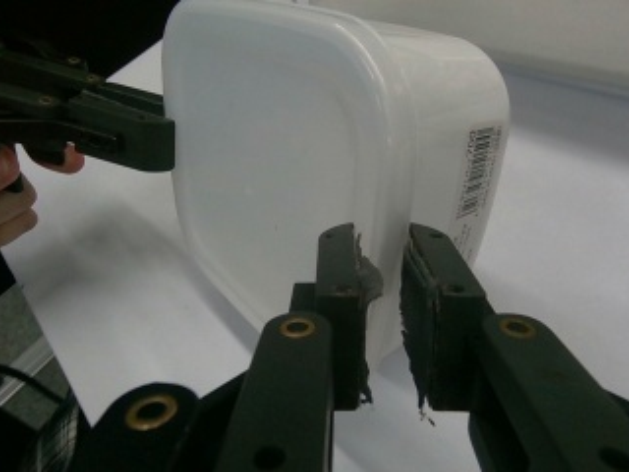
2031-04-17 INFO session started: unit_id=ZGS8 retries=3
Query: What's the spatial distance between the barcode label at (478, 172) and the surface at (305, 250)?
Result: About 6.2cm
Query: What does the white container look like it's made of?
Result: It looks like it's made of plastic.
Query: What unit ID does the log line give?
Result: ZGS8
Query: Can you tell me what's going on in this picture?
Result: A white lidded container stands on its side on a white surface, with dark gripper jaws in the foreground and another dark gripper-like tool touching it from the left, near someone's fingers.
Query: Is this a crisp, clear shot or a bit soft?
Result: The picture is a bit soft and grainy, with fairly dim lighting.
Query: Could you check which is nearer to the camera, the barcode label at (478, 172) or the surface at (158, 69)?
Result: The barcode label at (478, 172)
